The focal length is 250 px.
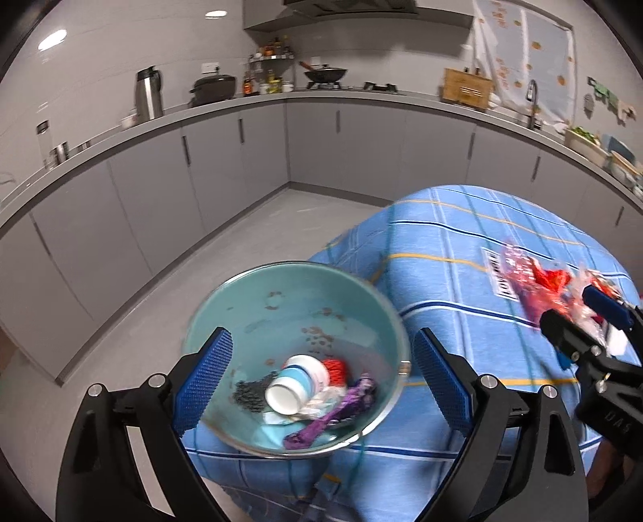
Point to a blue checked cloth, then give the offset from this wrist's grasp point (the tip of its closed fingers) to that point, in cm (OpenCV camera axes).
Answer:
(462,249), offset (18.6, -5.4, 15.9)

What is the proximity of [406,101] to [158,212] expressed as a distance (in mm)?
1396

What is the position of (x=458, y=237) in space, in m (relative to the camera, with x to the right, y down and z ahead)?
(0.192, -0.037, 0.310)

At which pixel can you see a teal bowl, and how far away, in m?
[281,317], 0.343 m

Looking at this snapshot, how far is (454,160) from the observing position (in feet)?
3.908

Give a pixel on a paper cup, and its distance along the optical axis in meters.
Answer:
[297,386], 0.300 meters

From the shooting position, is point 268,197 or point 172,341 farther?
point 268,197

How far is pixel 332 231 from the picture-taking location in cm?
143.3

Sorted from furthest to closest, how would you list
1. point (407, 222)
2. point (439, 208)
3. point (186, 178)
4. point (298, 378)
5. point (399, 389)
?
point (186, 178)
point (439, 208)
point (407, 222)
point (298, 378)
point (399, 389)

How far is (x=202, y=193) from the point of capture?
1.149 m

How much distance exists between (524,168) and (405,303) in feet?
4.667

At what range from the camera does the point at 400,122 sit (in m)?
1.212

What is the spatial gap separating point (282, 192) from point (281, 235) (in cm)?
57.6

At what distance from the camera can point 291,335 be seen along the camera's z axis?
1.198 ft

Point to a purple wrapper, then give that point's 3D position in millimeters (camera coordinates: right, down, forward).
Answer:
(342, 410), at (24, 174, 258)

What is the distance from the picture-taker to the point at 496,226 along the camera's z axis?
0.346m

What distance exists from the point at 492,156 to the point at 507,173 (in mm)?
135

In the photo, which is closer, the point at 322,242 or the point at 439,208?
the point at 439,208

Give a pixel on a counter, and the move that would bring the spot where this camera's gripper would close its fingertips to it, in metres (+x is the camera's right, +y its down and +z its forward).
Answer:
(322, 105), offset (0.001, -1.048, 1.219)

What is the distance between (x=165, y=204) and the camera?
0.967m

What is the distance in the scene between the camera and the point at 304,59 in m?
1.613

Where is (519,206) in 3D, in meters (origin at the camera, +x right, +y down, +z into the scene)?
(0.451, -0.132, 0.421)
